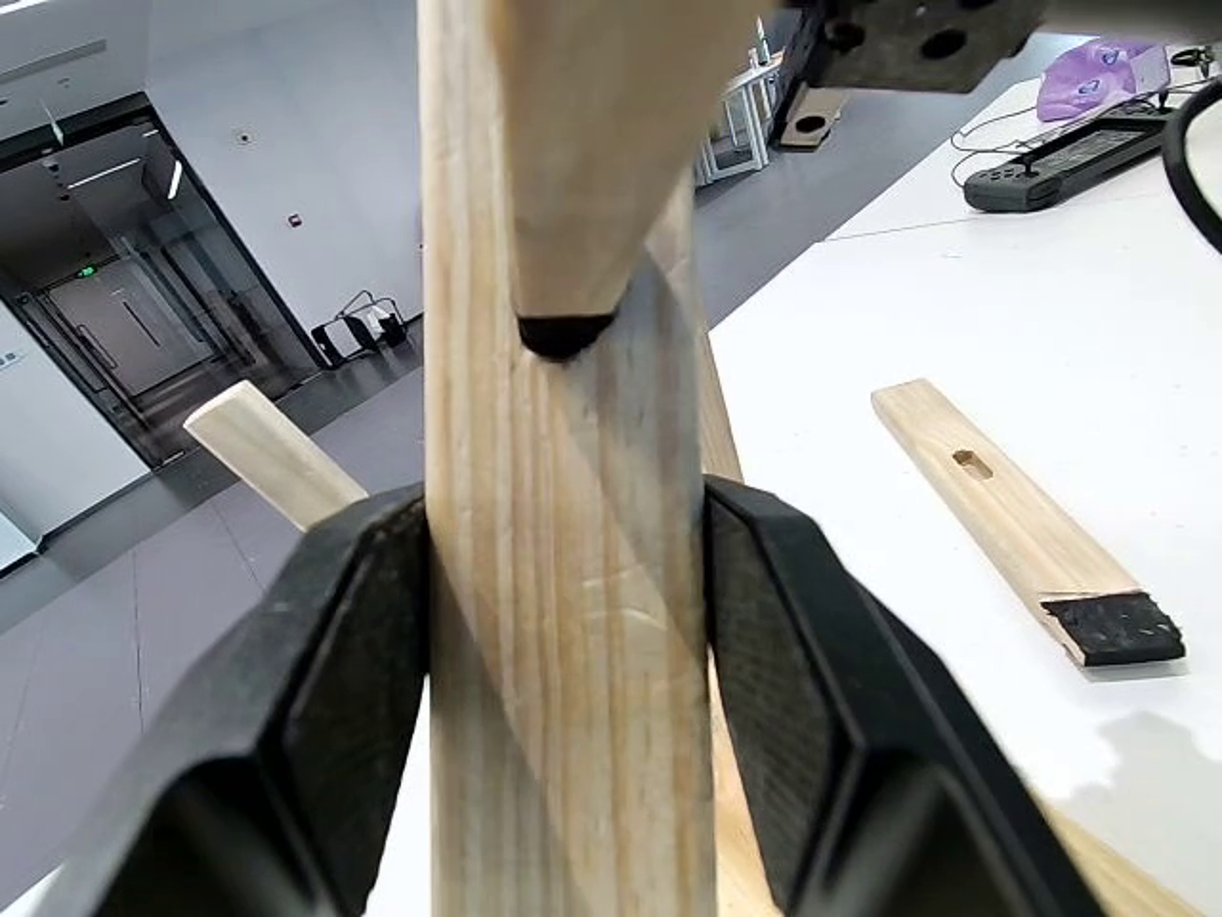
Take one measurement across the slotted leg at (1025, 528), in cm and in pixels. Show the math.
True span ≈ 4.7 cm
Opposite edges: (989, 560), (1055, 502)
Apparent span = √((1055 - 989)² + (560 - 502)²) = 88 px
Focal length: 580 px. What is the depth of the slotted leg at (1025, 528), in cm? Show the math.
Distance from the camera = focal length · true span / apparent span = 580 · 4.7 / 88 = 31.0 cm
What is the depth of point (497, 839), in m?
0.083
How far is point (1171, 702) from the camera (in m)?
0.222
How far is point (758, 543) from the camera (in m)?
0.071
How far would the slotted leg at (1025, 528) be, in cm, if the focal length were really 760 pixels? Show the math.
Distance from the camera = focal length · true span / apparent span = 760 · 4.7 / 88 = 40.6 cm
